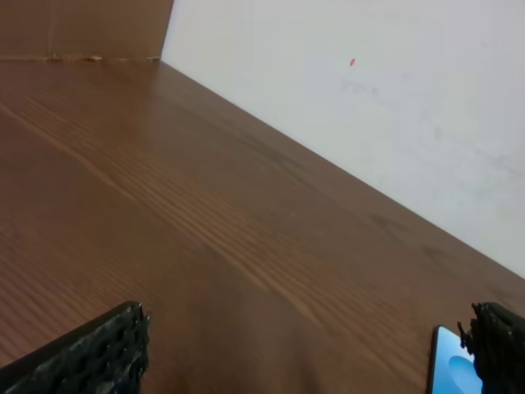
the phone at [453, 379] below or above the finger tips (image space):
below
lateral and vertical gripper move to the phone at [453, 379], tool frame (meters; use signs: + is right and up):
(0.137, -0.225)
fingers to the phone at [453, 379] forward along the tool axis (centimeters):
15.1
